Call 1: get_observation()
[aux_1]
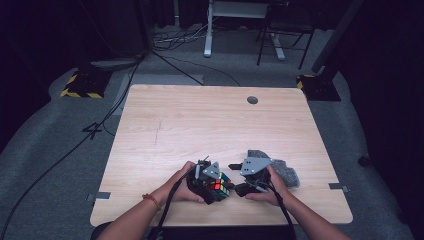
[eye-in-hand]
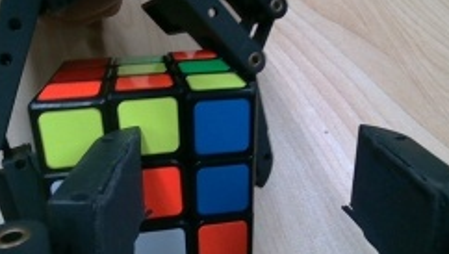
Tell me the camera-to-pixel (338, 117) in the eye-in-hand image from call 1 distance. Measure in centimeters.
about 20.1 cm
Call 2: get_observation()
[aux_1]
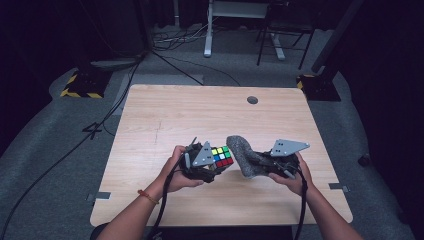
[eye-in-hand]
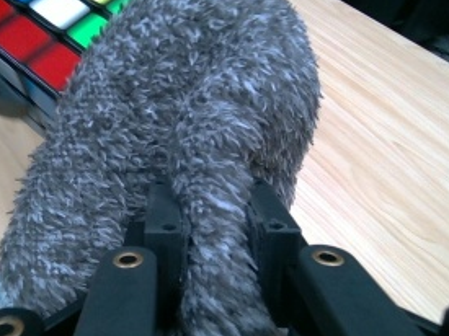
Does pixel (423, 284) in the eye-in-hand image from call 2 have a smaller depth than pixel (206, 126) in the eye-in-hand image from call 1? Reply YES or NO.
NO
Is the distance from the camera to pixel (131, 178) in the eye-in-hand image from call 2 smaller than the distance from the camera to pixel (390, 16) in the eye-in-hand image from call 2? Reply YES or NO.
YES
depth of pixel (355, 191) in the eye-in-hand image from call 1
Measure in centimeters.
about 10.0 cm
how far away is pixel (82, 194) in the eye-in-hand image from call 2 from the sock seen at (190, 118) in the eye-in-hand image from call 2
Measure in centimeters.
about 3.4 cm
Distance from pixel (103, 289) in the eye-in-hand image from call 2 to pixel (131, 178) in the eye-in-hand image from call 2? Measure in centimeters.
about 3.8 cm
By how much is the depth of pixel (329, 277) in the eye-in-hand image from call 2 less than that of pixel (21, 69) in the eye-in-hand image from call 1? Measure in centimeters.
4.7 cm
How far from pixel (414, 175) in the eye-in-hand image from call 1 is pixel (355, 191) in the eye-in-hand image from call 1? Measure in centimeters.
about 2.5 cm
